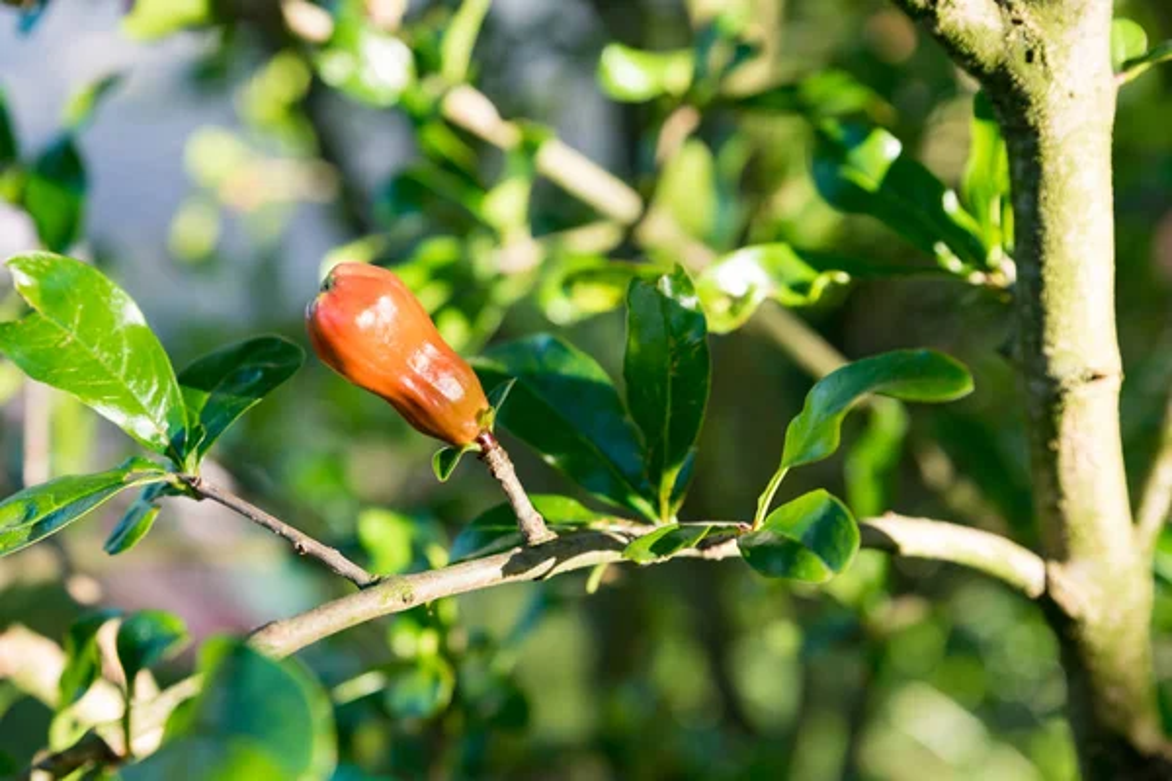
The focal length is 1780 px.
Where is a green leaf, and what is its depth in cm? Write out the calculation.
Location: (667, 379)
Edge pixels: (665, 274), (669, 518)
Size in the image = sqrt((669 - 665)**2 + (518 - 274)**2) = 244 px
True size ~ 4.1 cm
Distance from the camera = focal length * true size / size in the image = 1780 * 4.1 / 244 = 29.9 cm
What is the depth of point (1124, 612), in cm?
30.6
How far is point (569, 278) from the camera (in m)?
0.392
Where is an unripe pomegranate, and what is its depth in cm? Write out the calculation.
Location: (395, 352)
Edge pixels: (325, 282), (479, 434)
Size in the image = sqrt((479 - 325)**2 + (434 - 282)**2) = 216 px
True size ~ 3.4 cm
Distance from the camera = focal length * true size / size in the image = 1780 * 3.4 / 216 = 28.0 cm
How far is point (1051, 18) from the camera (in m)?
0.265
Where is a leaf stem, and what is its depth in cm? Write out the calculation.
Location: (284, 532)
Edge pixels: (180, 475), (376, 582)
Size in the image = sqrt((376 - 180)**2 + (582 - 475)**2) = 223 px
True size ~ 3.3 cm
Distance from the camera = focal length * true size / size in the image = 1780 * 3.3 / 223 = 26.3 cm
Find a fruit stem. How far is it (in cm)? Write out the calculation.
Location: (514, 491)
Edge pixels: (481, 432), (542, 541)
Size in the image = sqrt((542 - 481)**2 + (541 - 432)**2) = 125 px
True size ~ 1.9 cm
Distance from the camera = focal length * true size / size in the image = 1780 * 1.9 / 125 = 27.1 cm
